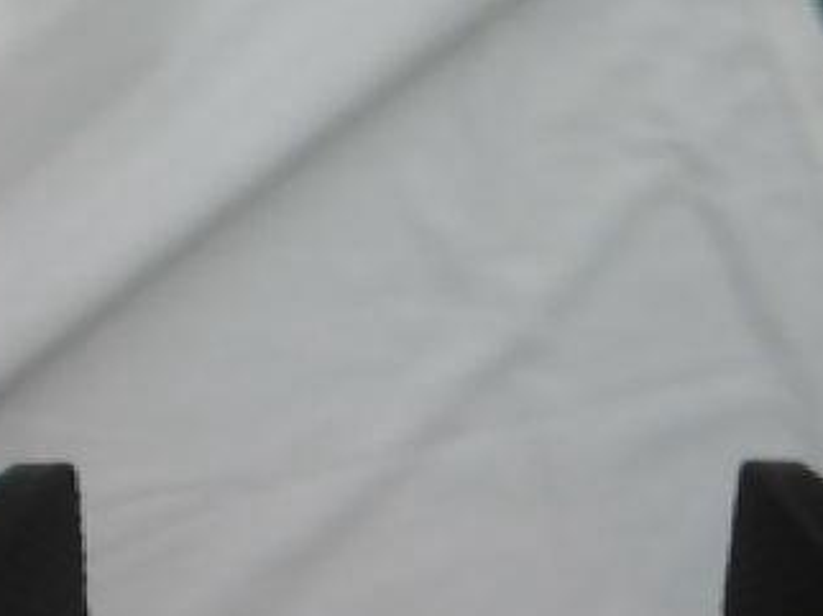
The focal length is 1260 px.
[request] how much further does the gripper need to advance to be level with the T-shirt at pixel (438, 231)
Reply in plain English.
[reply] The forward distance from the fingertips along the gripper's axis to the T-shirt at pixel (438, 231) is 10.6 inches.
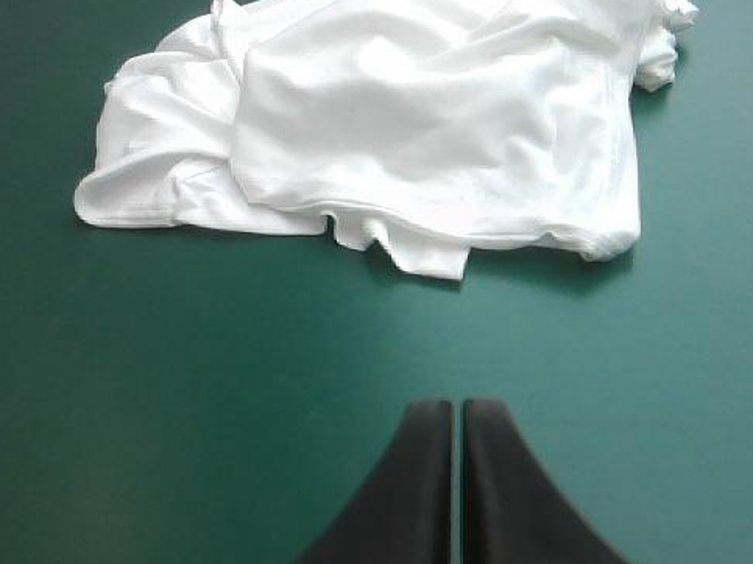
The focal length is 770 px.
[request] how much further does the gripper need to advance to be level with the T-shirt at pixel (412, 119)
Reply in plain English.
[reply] The forward distance from the fingertips along the gripper's axis to the T-shirt at pixel (412, 119) is 11.5 inches.
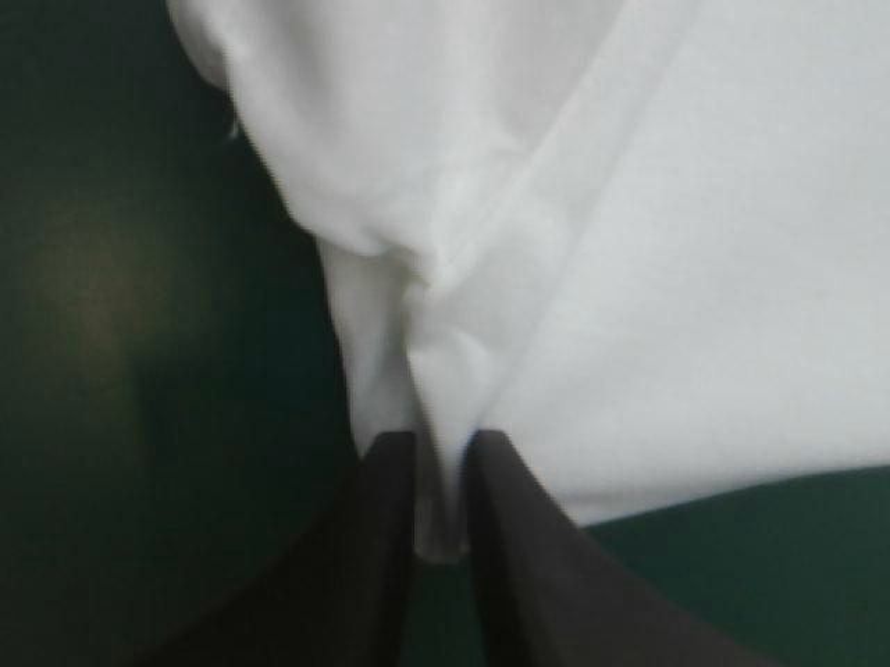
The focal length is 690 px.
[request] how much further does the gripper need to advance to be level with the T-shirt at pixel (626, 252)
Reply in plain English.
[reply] The forward distance from the fingertips along the gripper's axis to the T-shirt at pixel (626, 252) is 0.3 inches.
